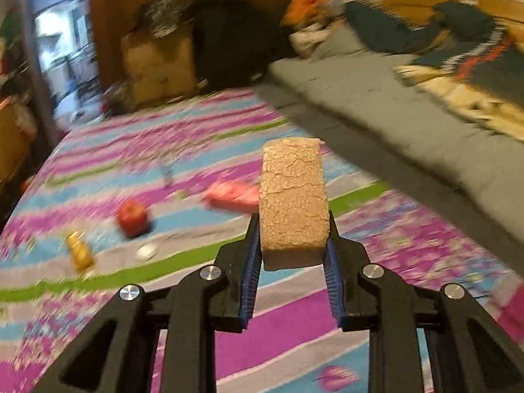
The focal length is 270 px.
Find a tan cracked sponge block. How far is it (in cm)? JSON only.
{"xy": [294, 201], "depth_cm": 10.7}
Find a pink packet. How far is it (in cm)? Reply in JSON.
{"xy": [231, 194], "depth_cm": 54.7}
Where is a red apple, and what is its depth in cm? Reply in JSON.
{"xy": [133, 216], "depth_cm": 46.1}
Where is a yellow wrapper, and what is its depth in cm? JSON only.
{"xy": [79, 251], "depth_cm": 37.1}
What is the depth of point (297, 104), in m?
1.12
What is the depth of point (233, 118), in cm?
101.6
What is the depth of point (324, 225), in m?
0.10
